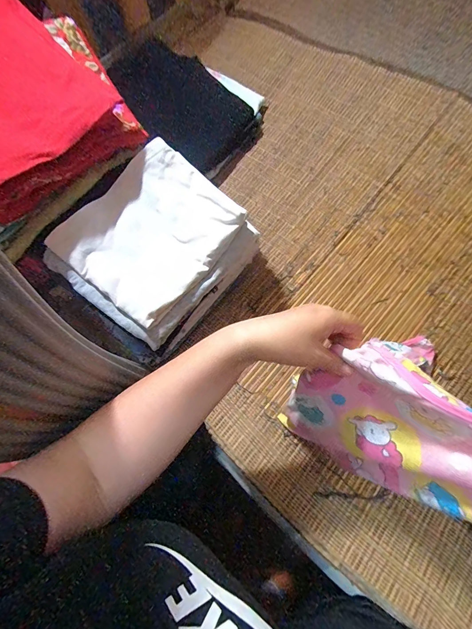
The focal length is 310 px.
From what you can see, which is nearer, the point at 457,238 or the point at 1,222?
the point at 1,222

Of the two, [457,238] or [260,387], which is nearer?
[260,387]

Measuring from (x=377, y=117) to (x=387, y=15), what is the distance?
14.21 inches

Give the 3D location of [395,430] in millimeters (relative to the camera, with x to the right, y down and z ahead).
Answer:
(166, 121, 327)

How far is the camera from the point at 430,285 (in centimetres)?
53.8

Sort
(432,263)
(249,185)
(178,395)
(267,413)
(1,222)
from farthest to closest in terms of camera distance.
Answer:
(249,185)
(432,263)
(267,413)
(1,222)
(178,395)

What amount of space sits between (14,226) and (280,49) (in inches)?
26.55

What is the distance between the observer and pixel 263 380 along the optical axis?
49.9cm

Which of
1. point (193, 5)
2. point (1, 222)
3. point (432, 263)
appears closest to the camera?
point (1, 222)

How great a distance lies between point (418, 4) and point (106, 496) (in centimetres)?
116.0

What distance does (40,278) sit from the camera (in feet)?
1.442

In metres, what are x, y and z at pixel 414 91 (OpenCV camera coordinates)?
(0.342, -0.426, 0.596)

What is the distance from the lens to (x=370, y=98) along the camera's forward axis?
0.619 metres

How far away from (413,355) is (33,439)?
0.502 m

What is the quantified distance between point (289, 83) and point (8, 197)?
23.84 inches

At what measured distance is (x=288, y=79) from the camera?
0.669 metres

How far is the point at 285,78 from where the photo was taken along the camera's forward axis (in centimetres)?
67.1

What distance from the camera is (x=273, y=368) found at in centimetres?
50.4

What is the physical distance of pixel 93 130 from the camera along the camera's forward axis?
38.1cm

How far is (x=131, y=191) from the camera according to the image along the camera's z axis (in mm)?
434

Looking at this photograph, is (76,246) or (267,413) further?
(267,413)

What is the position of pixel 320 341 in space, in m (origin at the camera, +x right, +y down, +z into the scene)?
(0.082, 0.027, 0.306)

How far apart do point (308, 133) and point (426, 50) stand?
357 mm
